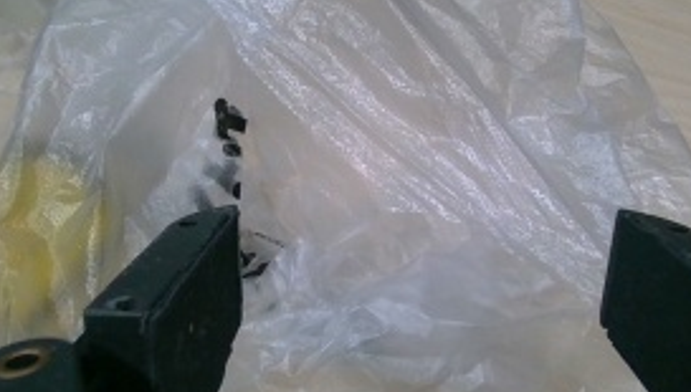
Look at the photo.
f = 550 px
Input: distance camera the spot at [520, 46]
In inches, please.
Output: Around 8.2 inches.
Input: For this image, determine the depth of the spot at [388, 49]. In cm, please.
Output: About 19.0 centimetres from the camera.
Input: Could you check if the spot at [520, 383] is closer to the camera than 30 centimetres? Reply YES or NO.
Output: YES
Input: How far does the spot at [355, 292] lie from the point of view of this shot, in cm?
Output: Estimated at 18.0 centimetres.
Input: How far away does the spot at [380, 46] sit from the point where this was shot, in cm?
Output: Approximately 19.0 centimetres.
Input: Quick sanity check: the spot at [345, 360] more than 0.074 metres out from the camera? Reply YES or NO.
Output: YES
